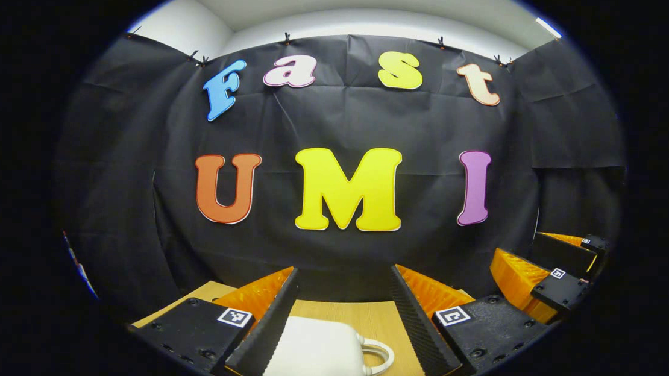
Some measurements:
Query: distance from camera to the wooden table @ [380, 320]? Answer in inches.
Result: 18.5 inches.
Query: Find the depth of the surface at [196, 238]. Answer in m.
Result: 0.602 metres.
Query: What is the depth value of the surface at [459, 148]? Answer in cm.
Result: 54.6 centimetres.
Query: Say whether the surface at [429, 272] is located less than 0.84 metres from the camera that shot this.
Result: Yes.
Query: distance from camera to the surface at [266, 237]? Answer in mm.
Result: 590 millimetres.
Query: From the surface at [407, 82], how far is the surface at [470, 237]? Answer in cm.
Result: 67.3 centimetres.
